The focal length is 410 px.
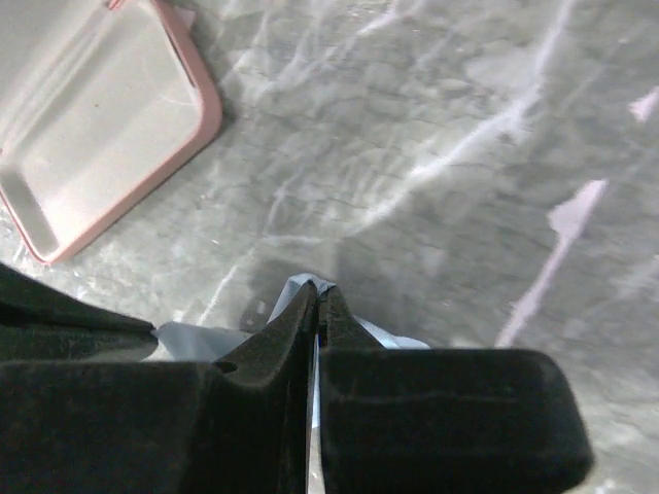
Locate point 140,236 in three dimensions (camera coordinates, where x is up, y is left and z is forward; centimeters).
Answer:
(0.4, 10.7, 21.9)

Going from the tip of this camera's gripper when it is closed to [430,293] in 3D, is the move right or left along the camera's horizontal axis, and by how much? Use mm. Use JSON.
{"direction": "right", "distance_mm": 40}

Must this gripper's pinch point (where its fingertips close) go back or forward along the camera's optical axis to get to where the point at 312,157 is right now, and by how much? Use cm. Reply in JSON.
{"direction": "forward", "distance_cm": 1.8}

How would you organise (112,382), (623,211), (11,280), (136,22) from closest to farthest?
(112,382) → (11,280) → (623,211) → (136,22)

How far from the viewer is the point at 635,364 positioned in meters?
0.135

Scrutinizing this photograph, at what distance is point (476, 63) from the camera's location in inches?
5.35

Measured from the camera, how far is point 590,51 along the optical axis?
123 millimetres

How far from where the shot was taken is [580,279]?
13.6 cm

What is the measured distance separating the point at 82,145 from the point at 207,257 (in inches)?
3.95

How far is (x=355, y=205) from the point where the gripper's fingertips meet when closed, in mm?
37

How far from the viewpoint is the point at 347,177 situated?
0.163m

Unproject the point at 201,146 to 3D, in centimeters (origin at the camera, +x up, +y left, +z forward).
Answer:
(4.5, 6.2, 18.5)

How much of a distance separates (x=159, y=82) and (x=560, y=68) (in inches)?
6.71

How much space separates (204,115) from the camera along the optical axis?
0.554 ft

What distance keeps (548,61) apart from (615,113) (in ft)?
0.086

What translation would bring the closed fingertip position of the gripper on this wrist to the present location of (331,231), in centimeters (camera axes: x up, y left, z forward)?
(2.2, 0.0, 2.2)

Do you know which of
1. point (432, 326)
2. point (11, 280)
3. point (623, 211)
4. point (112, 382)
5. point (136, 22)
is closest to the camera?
point (112, 382)

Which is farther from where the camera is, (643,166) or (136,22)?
(136,22)

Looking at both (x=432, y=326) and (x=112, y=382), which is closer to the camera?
(x=112, y=382)

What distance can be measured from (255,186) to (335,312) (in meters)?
0.090

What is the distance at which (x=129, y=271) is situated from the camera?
0.751 ft

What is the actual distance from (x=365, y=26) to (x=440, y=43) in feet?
0.095

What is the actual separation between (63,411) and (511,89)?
144 millimetres

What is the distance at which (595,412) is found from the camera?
143 millimetres

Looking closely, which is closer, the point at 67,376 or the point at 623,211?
the point at 67,376

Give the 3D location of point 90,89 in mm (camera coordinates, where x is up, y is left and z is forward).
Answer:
(82, 131, 212)

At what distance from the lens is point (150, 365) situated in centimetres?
3.3
